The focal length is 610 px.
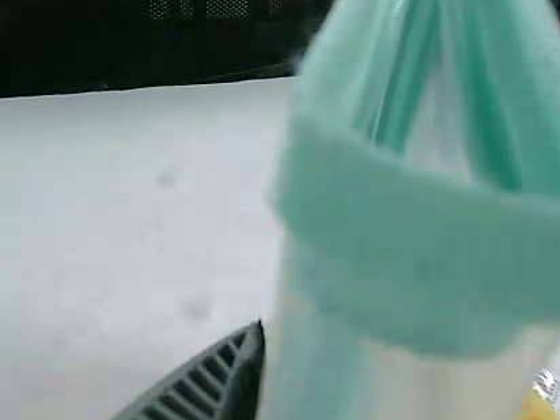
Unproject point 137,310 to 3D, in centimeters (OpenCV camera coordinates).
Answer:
(-7.1, 5.0, 31.0)

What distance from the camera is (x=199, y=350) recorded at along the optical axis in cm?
29.3

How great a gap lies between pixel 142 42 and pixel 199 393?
1.794ft

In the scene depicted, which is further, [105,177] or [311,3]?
[311,3]

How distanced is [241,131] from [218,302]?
164 mm

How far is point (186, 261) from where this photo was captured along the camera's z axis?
33.8 centimetres

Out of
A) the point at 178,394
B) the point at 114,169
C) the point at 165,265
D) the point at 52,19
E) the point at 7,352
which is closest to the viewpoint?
the point at 178,394

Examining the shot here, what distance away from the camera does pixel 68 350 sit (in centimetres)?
28.8

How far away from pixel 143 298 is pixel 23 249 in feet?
0.246

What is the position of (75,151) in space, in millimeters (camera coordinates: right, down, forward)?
(-134, -38, 409)

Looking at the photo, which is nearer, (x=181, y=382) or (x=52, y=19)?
(x=181, y=382)

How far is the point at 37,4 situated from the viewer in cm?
56.2

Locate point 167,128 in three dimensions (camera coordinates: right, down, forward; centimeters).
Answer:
(-7.9, -5.8, 43.8)

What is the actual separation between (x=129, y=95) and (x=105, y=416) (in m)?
0.271

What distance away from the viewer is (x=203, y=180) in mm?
396

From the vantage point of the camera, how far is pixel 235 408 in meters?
0.108

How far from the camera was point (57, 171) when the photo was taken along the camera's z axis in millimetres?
391

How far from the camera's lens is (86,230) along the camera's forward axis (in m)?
0.352

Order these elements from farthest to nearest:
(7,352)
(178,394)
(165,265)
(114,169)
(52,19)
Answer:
(52,19) → (114,169) → (165,265) → (7,352) → (178,394)

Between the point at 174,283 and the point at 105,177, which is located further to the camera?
the point at 105,177

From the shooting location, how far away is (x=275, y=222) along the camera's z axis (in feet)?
1.208

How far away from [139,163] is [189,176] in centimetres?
3.4

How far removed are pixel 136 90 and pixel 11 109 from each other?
8.8 cm
